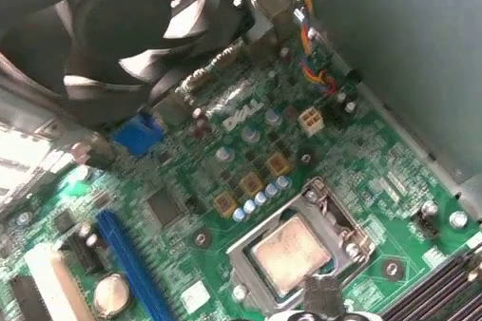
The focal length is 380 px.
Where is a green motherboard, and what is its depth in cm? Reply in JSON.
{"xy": [393, 173], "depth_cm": 20.9}
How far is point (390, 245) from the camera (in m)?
0.20
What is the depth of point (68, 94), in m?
0.15
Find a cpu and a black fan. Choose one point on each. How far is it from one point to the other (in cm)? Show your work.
Cpu: at (289, 256), depth ≈ 19.9 cm
Black fan: at (117, 3), depth ≈ 13.0 cm
Offset in the image plane ≈ 12.2 cm
Depth offset = 19.9 − 13.0 = 6.9 cm
Distance = √(offset in the image plane² + depth offset²) = √(12.2² + 6.9²) = 14.0 cm
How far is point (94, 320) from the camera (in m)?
0.21
